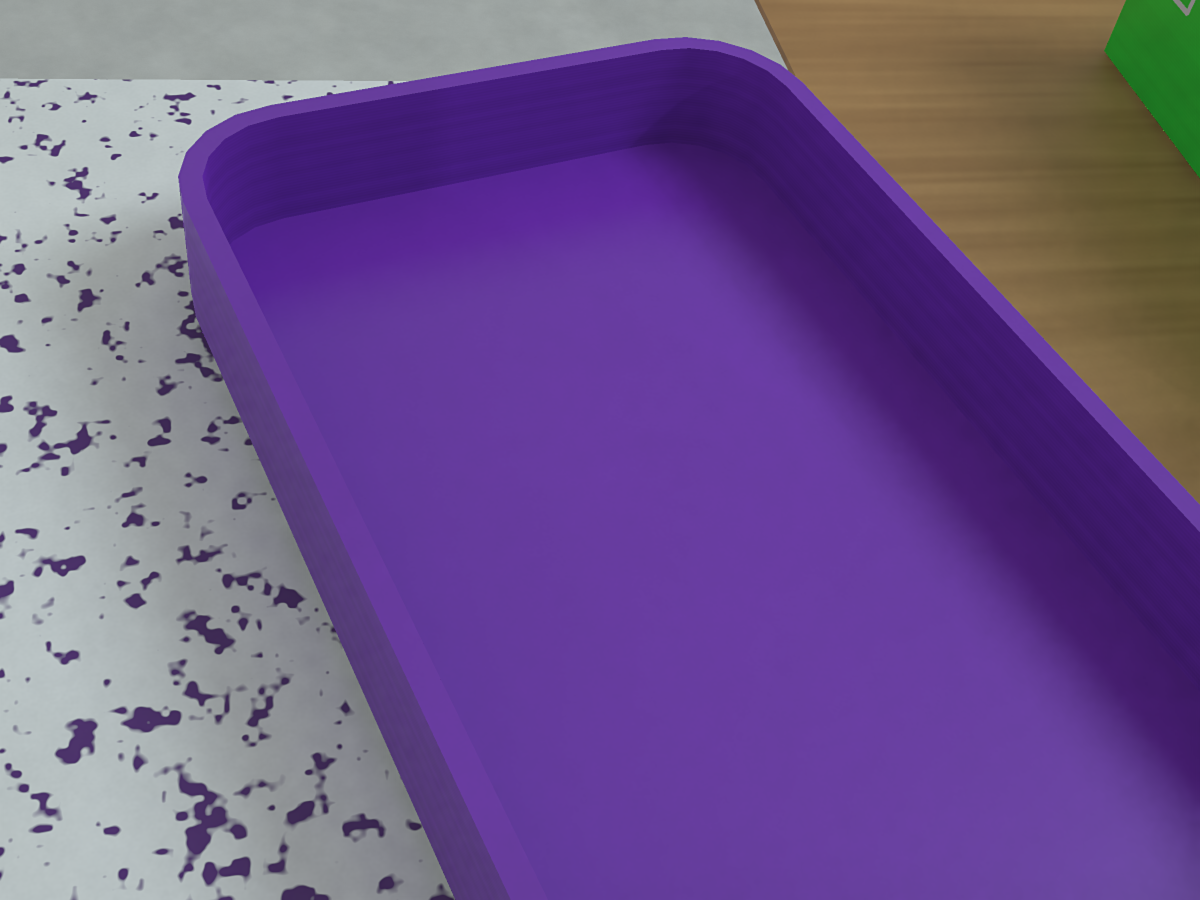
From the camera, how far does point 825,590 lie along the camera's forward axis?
237mm

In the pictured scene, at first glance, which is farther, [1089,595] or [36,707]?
[1089,595]

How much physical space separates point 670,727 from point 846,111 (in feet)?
0.58

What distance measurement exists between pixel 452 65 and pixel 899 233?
3.971ft

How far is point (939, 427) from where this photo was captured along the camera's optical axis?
0.27m

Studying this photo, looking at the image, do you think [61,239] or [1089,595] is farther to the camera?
[61,239]

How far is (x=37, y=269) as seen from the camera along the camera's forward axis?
271 mm

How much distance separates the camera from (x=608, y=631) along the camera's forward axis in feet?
0.74

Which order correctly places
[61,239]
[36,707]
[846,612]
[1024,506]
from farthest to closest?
1. [61,239]
2. [1024,506]
3. [846,612]
4. [36,707]

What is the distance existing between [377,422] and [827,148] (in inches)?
4.14

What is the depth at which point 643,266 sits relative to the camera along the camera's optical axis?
286mm

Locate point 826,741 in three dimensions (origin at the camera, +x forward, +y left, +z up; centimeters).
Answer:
(21.7, -3.4, -4.4)

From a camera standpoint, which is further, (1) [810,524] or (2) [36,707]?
(1) [810,524]

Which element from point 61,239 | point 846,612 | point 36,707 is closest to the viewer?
point 36,707

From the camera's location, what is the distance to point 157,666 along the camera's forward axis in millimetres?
218

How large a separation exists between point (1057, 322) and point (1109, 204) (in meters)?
0.05

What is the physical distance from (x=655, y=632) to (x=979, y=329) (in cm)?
8.3

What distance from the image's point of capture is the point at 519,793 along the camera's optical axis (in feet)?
0.67

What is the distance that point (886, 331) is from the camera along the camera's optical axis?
0.28 metres

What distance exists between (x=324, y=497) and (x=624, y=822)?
2.46 inches

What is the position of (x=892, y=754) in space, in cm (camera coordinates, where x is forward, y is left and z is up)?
(21.7, -4.4, -4.5)

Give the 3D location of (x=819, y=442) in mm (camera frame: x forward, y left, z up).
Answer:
(259, -39, 1)

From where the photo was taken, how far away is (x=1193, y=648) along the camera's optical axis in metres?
0.23
